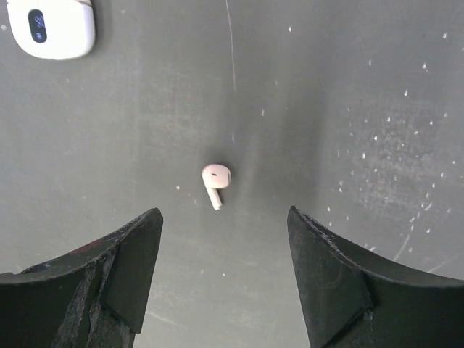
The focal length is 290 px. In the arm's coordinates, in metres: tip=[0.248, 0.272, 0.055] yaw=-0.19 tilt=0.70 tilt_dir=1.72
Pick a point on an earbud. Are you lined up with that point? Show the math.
Earbud: pixel (214, 174)
Going straight down, the gripper lands at: (242, 193)
Error right in the image ~ -0.016 m
Error up in the image ~ 0.014 m
Image right, in the arm's axes = (cos(yaw), sin(yaw)) = (cos(-0.19), sin(-0.19)) = (0.982, -0.189)
Image up, in the arm's axes = (-sin(yaw), cos(yaw)) = (0.189, 0.982)
Move = error right * image right + error up * image up = -0.016 * (0.982, -0.189) + 0.014 * (0.189, 0.982) = (-0.013, 0.017) m
New position = tip + move = (0.248, 0.272) + (-0.013, 0.017) = (0.235, 0.289) m
Length of the move = sqrt((-0.013)**2 + 0.017**2) = 0.021 m
Lined up (within 0.02 m)? 0.021 >= 0.02, so no
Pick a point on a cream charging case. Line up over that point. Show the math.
Cream charging case: pixel (52, 29)
Going straight down, the gripper lands at: (242, 193)
Error right in the image ~ -0.112 m
Error up in the image ~ 0.101 m
Image right, in the arm's axes = (cos(yaw), sin(yaw)) = (cos(-0.19), sin(-0.19)) = (0.982, -0.189)
Image up, in the arm's axes = (-sin(yaw), cos(yaw)) = (0.189, 0.982)
Move = error right * image right + error up * image up = -0.112 * (0.982, -0.189) + 0.101 * (0.189, 0.982) = (-0.091, 0.120) m
New position = tip + move = (0.248, 0.272) + (-0.091, 0.120) = (0.157, 0.392) m
Length of the move = sqrt((-0.091)**2 + 0.120**2) = 0.151 m
Lined up before moving (within 0.02 m)? 0.151 >= 0.02, so no
